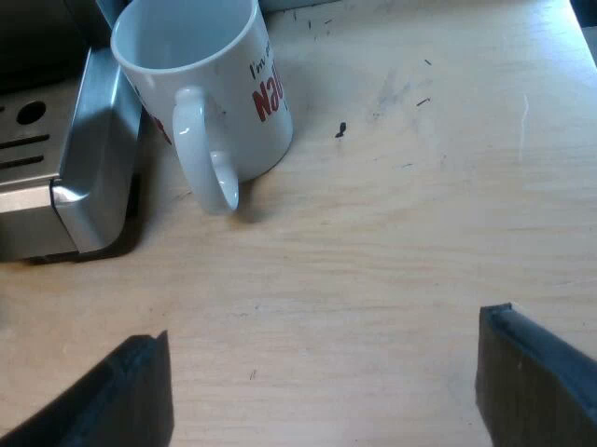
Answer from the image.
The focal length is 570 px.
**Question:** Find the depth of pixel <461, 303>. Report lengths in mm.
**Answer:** It's about 290 mm away.

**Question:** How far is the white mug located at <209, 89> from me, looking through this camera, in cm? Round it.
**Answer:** The white mug located at <209, 89> sits about 29 cm away.

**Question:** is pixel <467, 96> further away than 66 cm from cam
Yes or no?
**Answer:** No.

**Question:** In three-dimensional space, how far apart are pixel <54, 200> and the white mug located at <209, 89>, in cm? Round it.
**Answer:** Straight line: 10 cm.

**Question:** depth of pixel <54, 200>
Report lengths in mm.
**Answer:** Looks like 307 mm.

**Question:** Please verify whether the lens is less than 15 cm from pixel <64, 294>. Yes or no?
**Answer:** No.

